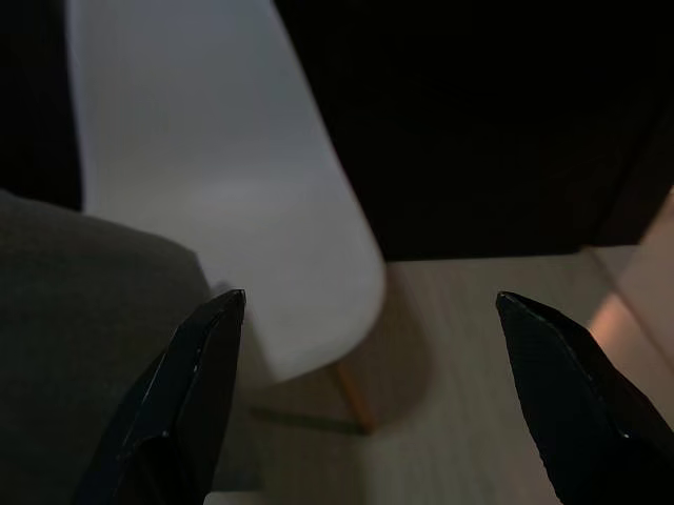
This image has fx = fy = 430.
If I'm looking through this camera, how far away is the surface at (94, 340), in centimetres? 25.3 cm
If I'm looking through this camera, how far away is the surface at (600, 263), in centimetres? 107.3 cm
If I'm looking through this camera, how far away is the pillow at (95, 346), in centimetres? 25.2 cm
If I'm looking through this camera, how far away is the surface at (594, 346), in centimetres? 8.4 cm
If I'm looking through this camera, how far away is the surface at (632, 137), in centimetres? 87.5 cm
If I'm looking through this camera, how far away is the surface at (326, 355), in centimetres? 49.4 cm
